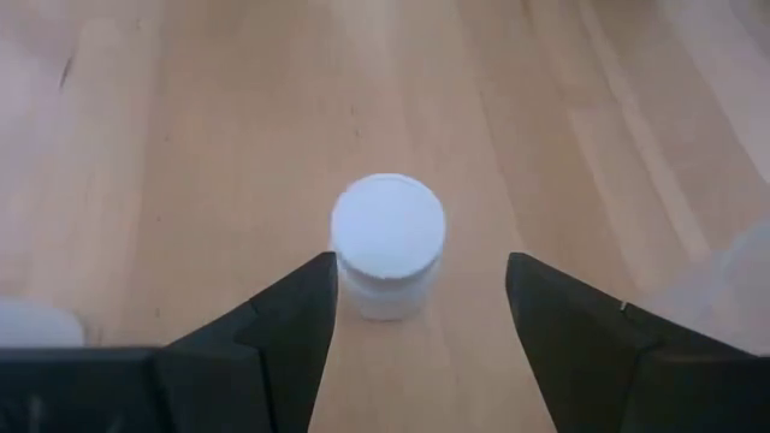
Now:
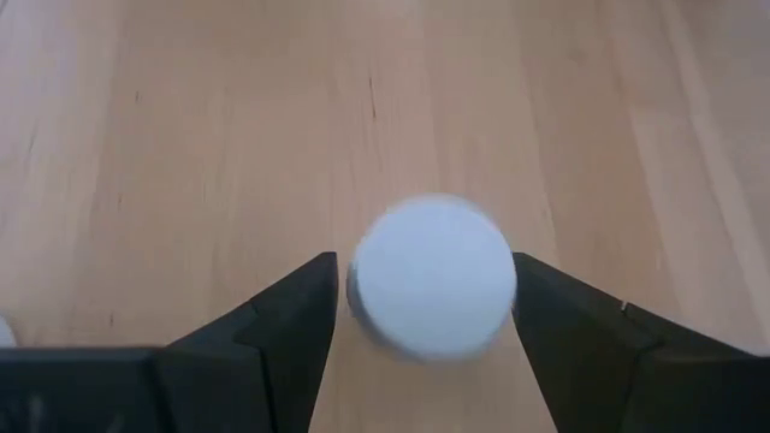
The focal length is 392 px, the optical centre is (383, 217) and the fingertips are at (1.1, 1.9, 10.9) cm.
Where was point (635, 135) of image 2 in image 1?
[576, 133]
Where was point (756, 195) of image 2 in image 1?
[687, 175]
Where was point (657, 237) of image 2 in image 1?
[605, 218]
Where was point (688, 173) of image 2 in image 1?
[625, 161]
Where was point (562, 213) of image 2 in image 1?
[521, 205]
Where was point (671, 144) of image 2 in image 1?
[608, 138]
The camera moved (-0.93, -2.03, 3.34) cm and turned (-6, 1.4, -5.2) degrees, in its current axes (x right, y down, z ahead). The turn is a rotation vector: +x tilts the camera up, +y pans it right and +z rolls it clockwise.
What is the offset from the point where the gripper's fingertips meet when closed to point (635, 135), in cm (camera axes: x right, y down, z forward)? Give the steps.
In image 1: (576, 133)
Lens distortion: small
Corrected for the turn = (576, 133) rotated by (6, -1.4, 5.2) degrees = (578, 108)
Disparity in x = 578 − 635 = -57 px
Pixels from centre = 578 − 383 = 195 px
Depth = (focal length × move right − pixels from centre × move ahead) / disparity = (392 × (-0.93) − 195 × 3.34) / (-57) = (-364.56 − 651.3) / (-57) = -1015.86 / (-57) = 17.8 cm
Right of the camera ≈ 11.6 cm
Down from the camera ≈ -3.8 cm
Offset = (right, down, depth) − fingertips = (11.6, -3.8, 17.8) − (1.1, 1.9, 10.9) = (10.5, -5.7, 6.9) cm
Would the fingertips close on that exact spot? no
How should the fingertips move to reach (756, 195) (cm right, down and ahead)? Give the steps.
In image 1: (687, 175)
Lens distortion: small
Corrected for the turn = (687, 175) rotated by (6, -1.4, 5.2) degrees = (680, 161)
Disparity in x = 680 − 756 = -76 px
Pixels from centre = 680 − 383 = 297 px
Depth = (focal length × move right − pixels from centre × move ahead) / disparity = (392 × (-0.93) − 297 × 3.34) / (-76) = (-364.56 − 991.98) / (-76) = -1356.54 / (-76) = 17.8 cm
Right of the camera ≈ 17.2 cm
Down from the camera ≈ -1.0 cm
Offset = (right, down, depth) − fingertips = (17.2, -1.0, 17.8) − (1.1, 1.9, 10.9) = (16.1, -2.9, 6.9) cm
Would the fingertips close on that exact spot? no
